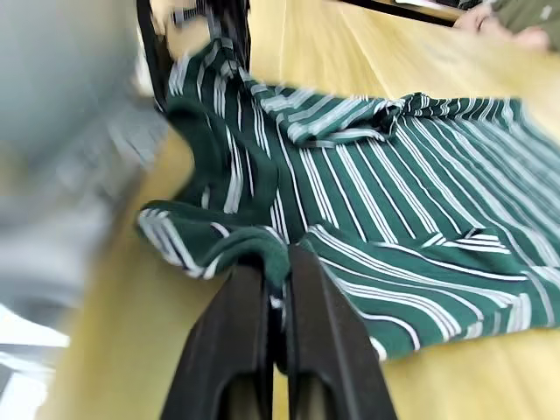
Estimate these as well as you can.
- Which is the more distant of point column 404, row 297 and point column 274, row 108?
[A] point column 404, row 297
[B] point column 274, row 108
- [B]
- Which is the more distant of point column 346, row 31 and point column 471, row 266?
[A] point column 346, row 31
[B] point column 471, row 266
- [A]
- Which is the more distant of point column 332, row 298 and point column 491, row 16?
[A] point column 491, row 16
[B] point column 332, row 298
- [A]
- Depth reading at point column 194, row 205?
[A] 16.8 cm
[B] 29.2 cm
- [A]
